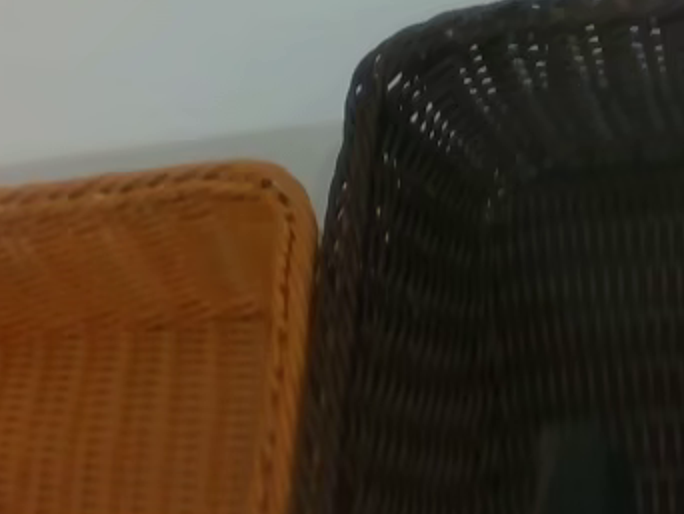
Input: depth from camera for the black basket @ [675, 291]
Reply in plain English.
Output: It's about 49.0cm away.
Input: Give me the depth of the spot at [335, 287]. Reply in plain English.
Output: Depth: 46.1cm.
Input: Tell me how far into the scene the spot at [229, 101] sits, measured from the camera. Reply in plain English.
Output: 63.0cm from the camera.
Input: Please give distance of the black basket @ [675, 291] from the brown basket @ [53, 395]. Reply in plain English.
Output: 28.8cm
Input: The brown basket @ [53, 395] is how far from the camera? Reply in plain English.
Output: 58.2cm.
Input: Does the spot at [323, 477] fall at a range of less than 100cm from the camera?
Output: yes
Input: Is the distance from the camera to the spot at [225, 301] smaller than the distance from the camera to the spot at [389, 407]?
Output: no
